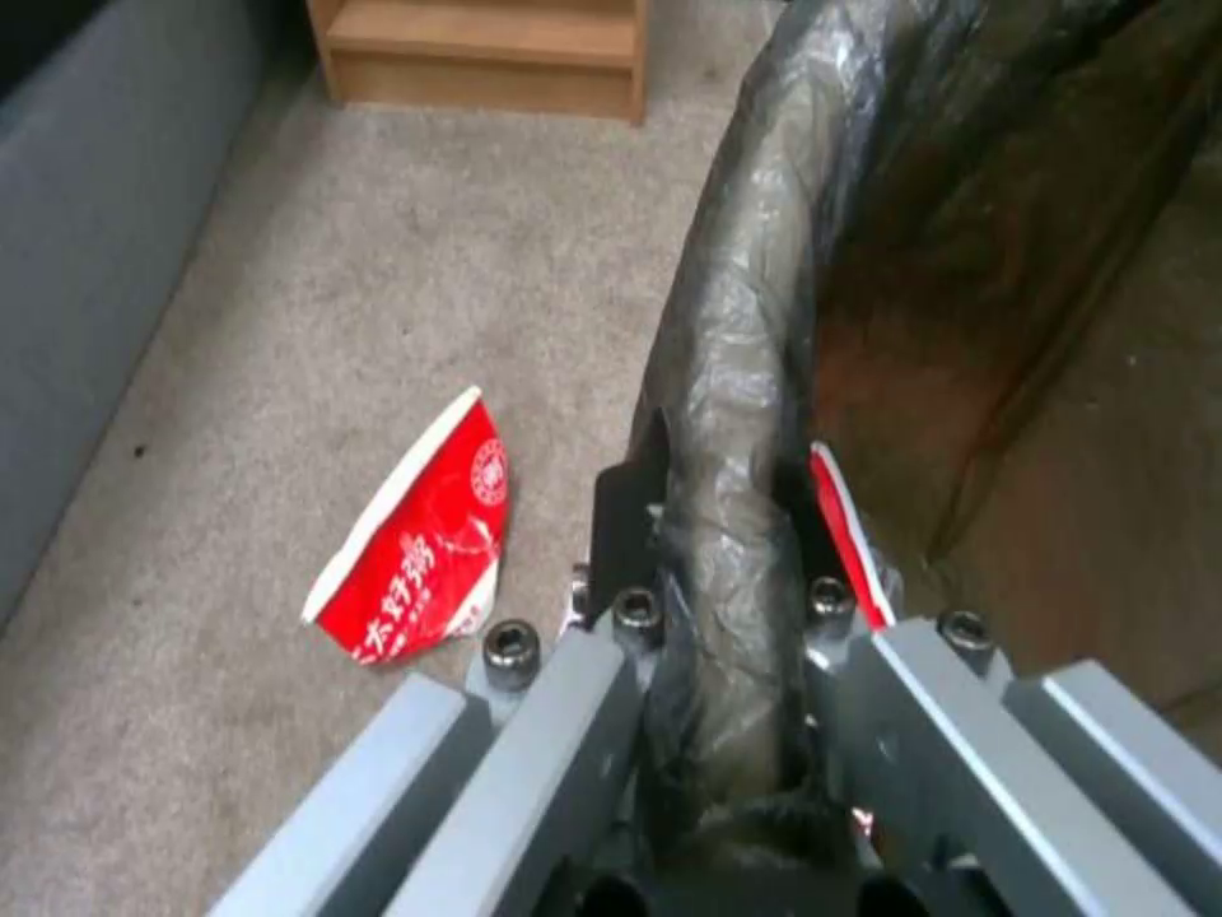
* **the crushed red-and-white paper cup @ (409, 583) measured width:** 100 millimetres.
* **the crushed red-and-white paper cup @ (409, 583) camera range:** 441 millimetres.
